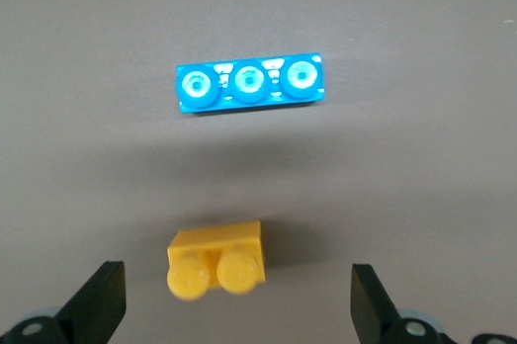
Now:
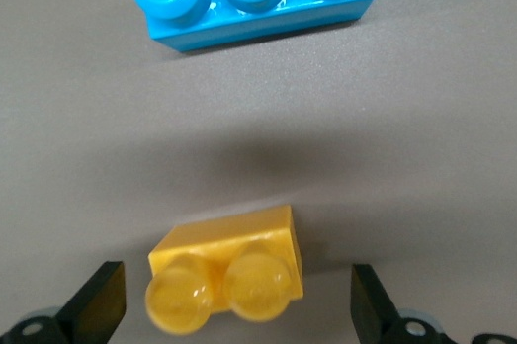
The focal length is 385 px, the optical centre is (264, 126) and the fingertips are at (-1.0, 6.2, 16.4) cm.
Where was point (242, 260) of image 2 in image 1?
[229, 256]
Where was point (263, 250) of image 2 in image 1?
[242, 250]
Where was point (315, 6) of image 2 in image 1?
[286, 103]
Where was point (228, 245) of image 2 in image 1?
[221, 245]
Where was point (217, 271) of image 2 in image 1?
[213, 261]
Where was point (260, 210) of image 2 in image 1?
[241, 223]
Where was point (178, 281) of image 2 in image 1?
[188, 266]
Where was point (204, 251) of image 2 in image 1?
[205, 248]
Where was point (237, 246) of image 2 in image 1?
[226, 246]
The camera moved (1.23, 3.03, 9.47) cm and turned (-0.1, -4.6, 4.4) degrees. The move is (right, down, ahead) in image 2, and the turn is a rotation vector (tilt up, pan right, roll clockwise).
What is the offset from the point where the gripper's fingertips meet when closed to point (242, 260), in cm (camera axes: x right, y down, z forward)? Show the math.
In image 1: (229, 256)
Lens distortion: small
With the camera's turn undone = (229, 256) rotated by (0.1, 4.6, -4.4) degrees = (270, 256)
Shift in x = 270 - 242 = 28 px
Pixels from centre = 270 - 264 = 6 px
Depth = (focal length * move right - pixels from centre * move ahead) / shift = (385 * 1.23 - 6 * 9.47) / 28 = (473.55 - 56.82) / 28 = 416.73 / 28 = 14.9 cm
Right of the camera = (x - centre x) * depth / focal length = (242 - 264) * 14.9 / 385 = -0.9 cm
Down from the camera = (y - centre y) * depth / focal length = (260 - 126) * 14.9 / 385 = 5.2 cm
From the fingertips = (right, down, depth) - fingertips = (-0.9, 5.2, 14.9) - (-1.0, 6.2, 16.4) = (0.1, -1.0, -1.5) cm
If I closed now, would that point be between the fingertips? maybe
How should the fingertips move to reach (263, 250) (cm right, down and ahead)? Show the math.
In image 1: (242, 250)
Lens distortion: small
With the camera's turn undone = (242, 250) rotated by (0.1, 4.6, -4.4) degrees = (282, 249)
Shift in x = 282 - 263 = 19 px
Pixels from centre = 282 - 264 = 18 px
Depth = (focal length * move right - pixels from centre * move ahead) / shift = (385 * 1.23 - 18 * 9.47) / 19 = (473.55 - 170.46) / 19 = 303.09 / 19 = 16.0 cm
Right of the camera = (x - centre x) * depth / focal length = (263 - 264) * 16.0 / 385 = 0.0 cm
Down from the camera = (y - centre y) * depth / focal length = (250 - 126) * 16.0 / 385 = 5.2 cm
From the fingertips = (right, down, depth) - fingertips = (0.0, 5.2, 16.0) - (-1.0, 6.2, 16.4) = (1.0, -1.0, -0.4) cm
If I closed now, would that point be between the fingertips? maybe
